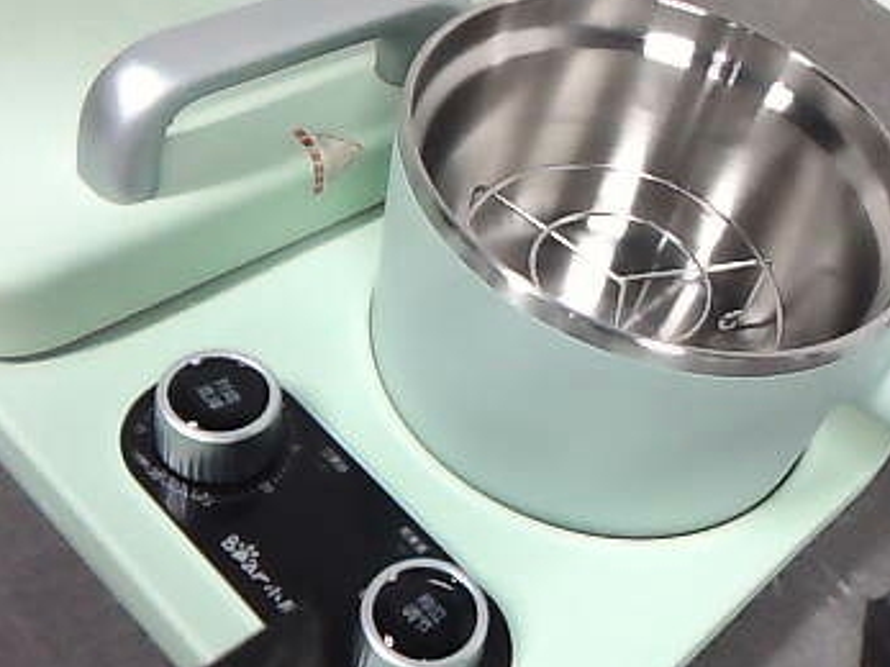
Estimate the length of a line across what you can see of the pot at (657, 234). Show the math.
Actual span ~ 14.3 cm
Edge pixels: (754, 503), (769, 39)
Span in pixels = sqrt((769 - 754)**2 + (503 - 39)**2) = 464 px
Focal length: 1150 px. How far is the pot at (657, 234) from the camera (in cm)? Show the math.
Distance from the camera = focal length * actual span / span in pixels = 1150 * 14.3 / 464 = 35.4 cm
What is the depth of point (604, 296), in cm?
36.4
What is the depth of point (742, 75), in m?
0.364
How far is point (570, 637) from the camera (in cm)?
31.7
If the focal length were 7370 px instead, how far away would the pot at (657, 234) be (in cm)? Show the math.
Distance from the camera = focal length * actual span / span in pixels = 7370 * 14.3 / 464 = 227.1 cm
